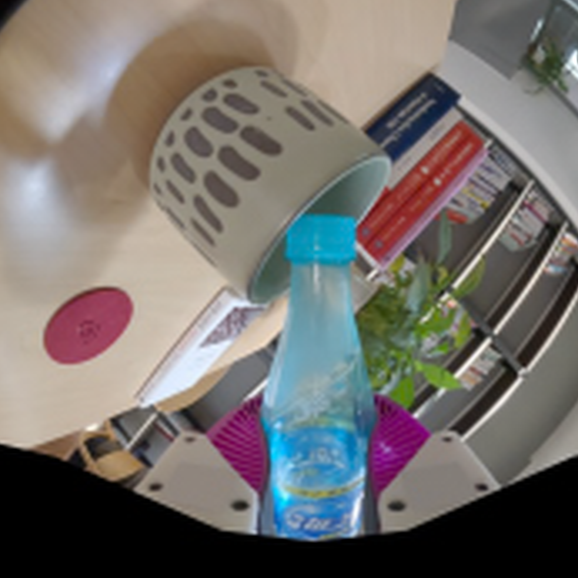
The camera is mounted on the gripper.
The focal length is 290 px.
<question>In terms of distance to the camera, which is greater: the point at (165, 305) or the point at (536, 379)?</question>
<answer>point at (536, 379)</answer>
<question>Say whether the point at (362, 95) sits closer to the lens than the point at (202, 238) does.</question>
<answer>No</answer>
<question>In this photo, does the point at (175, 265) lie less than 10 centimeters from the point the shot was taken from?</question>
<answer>No</answer>
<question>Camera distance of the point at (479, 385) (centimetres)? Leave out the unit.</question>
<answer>172.4</answer>
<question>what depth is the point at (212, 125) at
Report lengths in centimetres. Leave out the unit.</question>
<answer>10.0</answer>
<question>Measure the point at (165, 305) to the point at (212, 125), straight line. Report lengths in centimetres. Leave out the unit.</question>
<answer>20.0</answer>
